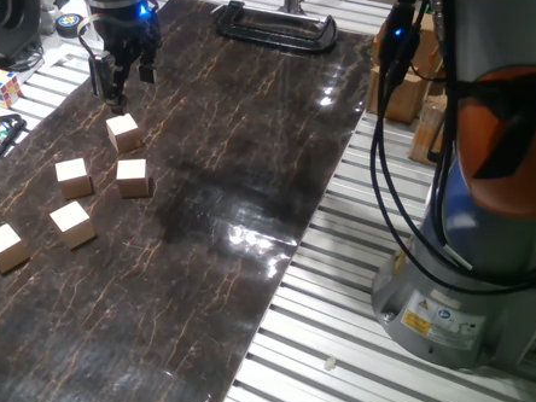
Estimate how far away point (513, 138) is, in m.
0.470
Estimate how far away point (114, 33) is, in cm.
71.9
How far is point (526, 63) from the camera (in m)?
0.449
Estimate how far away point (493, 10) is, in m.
0.448
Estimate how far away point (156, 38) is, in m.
0.819
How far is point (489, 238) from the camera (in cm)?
54.0
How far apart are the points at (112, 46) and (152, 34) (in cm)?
10.1
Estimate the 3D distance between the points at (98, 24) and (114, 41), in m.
0.028
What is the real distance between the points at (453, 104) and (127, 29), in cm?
41.3
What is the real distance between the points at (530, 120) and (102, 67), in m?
0.496
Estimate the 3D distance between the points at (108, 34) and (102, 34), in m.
0.011
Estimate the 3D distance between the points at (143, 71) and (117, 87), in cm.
10.0
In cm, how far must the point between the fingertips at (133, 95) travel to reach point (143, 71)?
4.6
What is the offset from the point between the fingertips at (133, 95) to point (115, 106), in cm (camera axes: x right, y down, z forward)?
-1.9, 2.6, -4.9
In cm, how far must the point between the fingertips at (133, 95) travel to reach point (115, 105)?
5.9
